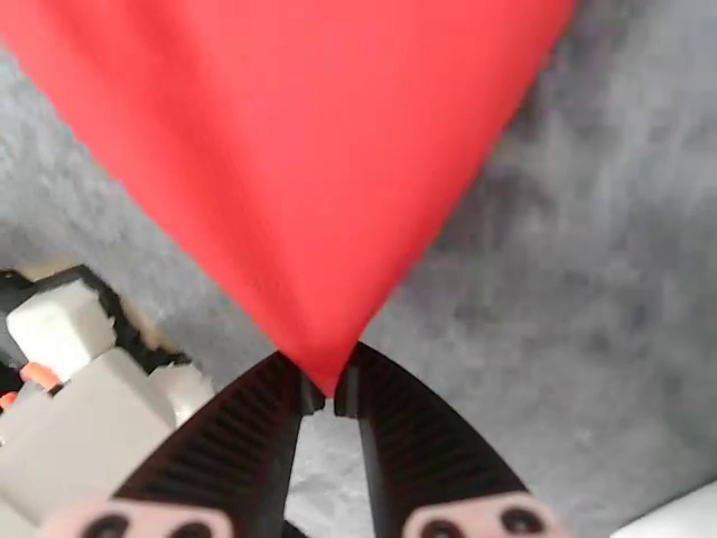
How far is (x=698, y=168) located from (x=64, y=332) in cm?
21.0

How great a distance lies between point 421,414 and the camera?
10.0 cm

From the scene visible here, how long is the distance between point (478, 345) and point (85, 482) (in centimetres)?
13.0

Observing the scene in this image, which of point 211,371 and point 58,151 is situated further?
point 211,371

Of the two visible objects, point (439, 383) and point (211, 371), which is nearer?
point (439, 383)

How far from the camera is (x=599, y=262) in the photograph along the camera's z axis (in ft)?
0.339

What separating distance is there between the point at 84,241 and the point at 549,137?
0.536ft

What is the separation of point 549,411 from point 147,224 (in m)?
0.132

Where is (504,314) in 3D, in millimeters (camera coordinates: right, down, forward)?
(33, 11, 122)

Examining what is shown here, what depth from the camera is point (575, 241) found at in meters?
0.103

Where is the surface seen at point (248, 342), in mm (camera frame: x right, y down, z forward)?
(-42, 25, 177)

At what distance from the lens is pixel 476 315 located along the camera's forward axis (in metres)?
0.125

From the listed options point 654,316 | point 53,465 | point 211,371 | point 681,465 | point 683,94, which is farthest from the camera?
point 211,371

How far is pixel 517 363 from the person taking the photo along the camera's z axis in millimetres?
130

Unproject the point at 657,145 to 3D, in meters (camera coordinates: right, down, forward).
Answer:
(0.049, -0.021, 0.086)

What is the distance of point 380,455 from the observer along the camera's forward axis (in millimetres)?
92

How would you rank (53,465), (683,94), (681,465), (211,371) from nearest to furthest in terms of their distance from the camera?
(683,94)
(681,465)
(53,465)
(211,371)

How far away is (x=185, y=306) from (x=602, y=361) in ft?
0.441

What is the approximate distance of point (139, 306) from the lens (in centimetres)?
19.3

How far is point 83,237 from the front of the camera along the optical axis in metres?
0.182

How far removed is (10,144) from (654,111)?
18.4cm

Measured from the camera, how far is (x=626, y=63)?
81 mm

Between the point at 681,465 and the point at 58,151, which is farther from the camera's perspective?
the point at 58,151
